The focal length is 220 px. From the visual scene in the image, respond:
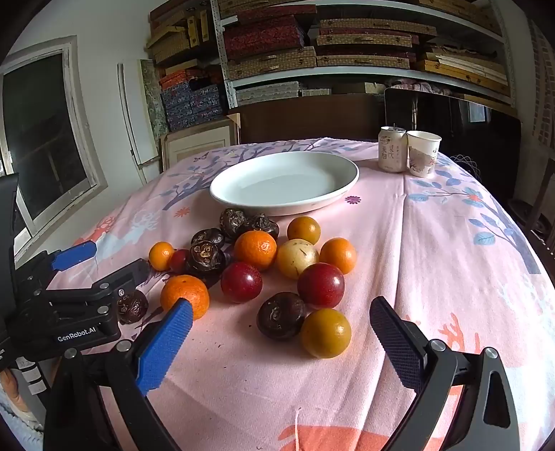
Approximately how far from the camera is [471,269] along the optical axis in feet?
0.54

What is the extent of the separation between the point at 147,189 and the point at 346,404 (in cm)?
62.3

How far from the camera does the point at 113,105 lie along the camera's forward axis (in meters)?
1.01

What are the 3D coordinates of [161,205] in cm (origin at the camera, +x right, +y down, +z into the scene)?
(-25.2, -4.7, 43.5)

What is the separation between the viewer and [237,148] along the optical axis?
0.71 metres

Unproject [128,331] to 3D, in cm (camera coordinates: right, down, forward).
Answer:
(-16.0, 11.0, 17.6)

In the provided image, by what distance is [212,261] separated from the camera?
0.23 metres

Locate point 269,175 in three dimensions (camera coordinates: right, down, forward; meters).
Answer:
(-0.017, -0.104, 0.448)

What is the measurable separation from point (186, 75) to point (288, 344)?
1.80 meters

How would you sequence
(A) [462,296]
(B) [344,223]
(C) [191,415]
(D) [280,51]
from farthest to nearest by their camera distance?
(D) [280,51]
(B) [344,223]
(A) [462,296]
(C) [191,415]

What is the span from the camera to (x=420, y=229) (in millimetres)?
240

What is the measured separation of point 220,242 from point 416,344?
0.24 metres

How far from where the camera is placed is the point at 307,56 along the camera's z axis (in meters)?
0.96

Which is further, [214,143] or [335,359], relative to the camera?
[214,143]

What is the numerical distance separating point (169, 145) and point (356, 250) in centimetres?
158.1

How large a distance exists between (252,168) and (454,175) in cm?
43.5

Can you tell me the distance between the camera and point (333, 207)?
319mm

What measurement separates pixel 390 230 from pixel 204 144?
1.37 metres

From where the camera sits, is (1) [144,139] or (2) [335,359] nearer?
(2) [335,359]

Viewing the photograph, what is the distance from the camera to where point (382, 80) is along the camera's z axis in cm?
102.5

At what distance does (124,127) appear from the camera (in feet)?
3.73

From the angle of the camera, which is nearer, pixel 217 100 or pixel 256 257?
pixel 256 257

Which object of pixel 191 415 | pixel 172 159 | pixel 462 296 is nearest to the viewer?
pixel 191 415
